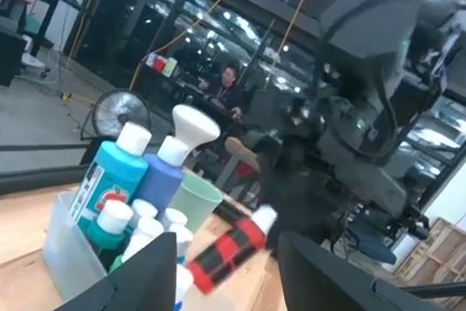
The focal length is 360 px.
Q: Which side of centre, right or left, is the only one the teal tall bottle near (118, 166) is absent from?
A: right
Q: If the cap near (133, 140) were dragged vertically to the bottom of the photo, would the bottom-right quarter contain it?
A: no
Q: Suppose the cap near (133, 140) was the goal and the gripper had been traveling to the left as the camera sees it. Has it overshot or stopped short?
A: stopped short
